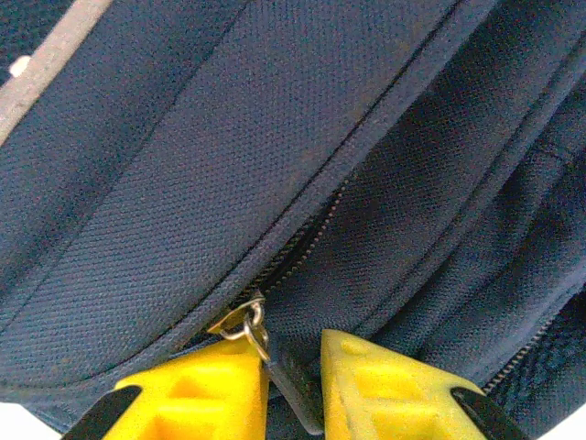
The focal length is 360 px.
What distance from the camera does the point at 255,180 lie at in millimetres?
68

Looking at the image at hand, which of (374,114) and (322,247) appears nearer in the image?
(374,114)

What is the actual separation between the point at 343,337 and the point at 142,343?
44 millimetres

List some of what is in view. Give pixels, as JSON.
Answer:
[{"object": "metal ring", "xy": [250, 325]}]

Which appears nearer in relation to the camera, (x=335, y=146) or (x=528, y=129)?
(x=335, y=146)

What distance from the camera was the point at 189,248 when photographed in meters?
0.07

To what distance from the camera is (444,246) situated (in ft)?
0.32

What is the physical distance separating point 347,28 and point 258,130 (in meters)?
0.02

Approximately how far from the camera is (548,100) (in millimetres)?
92

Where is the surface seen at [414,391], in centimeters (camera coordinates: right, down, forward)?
(2.3, 3.2, 6.6)

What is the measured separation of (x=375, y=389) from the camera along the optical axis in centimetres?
7.2

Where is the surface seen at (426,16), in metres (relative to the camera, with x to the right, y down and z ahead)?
(0.024, -0.035, 0.062)

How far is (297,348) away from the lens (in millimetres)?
95

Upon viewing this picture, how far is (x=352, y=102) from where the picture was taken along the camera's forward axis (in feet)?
0.21

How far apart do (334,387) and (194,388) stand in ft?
0.09

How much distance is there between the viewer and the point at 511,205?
0.10 metres
